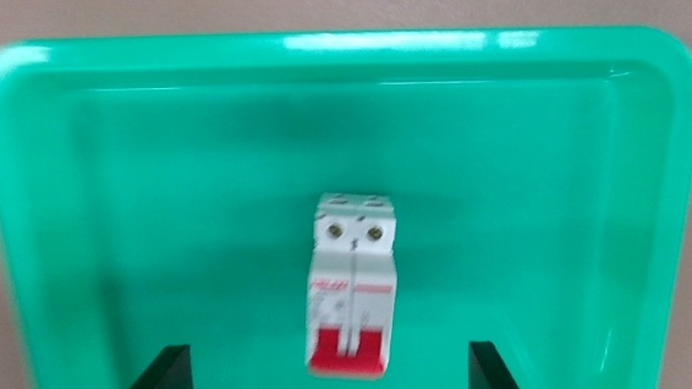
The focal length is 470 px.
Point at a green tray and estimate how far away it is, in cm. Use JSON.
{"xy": [160, 168], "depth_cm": 24.6}
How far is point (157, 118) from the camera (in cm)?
23.9
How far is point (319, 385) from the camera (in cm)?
28.2
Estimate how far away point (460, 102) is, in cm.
23.8
